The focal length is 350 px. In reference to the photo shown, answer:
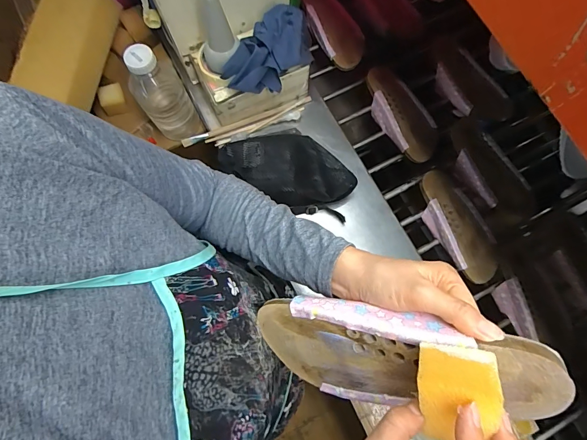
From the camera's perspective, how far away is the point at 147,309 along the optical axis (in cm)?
20.7

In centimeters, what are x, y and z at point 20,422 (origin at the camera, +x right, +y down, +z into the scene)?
(-11.2, 8.3, 14.2)

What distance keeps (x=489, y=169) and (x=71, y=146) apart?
74.7cm

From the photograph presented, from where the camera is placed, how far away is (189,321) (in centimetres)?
22.7

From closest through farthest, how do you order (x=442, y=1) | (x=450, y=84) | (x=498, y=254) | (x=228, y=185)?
(x=228, y=185) < (x=498, y=254) < (x=450, y=84) < (x=442, y=1)

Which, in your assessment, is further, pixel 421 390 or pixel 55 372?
pixel 421 390

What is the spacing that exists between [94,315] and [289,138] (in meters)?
0.497

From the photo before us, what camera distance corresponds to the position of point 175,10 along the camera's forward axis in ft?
1.817

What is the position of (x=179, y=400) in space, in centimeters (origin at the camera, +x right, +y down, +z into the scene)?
(-7.2, 11.3, 21.7)

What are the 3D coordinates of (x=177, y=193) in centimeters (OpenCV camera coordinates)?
(-10.0, -2.3, 29.8)

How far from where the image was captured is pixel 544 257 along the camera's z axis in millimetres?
683

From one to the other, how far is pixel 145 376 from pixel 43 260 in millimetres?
85

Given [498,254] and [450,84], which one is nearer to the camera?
[498,254]

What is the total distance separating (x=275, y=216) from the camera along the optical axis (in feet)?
1.128

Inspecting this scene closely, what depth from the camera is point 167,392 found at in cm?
21.4

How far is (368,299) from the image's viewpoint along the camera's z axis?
0.907 ft

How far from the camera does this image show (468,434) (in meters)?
0.191

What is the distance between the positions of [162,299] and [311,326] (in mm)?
127

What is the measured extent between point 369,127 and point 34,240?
848mm

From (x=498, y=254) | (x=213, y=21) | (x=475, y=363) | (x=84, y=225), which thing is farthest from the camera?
(x=498, y=254)

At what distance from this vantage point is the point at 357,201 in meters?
0.680

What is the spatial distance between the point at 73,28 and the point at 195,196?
0.650 m

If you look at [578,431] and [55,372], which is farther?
[578,431]
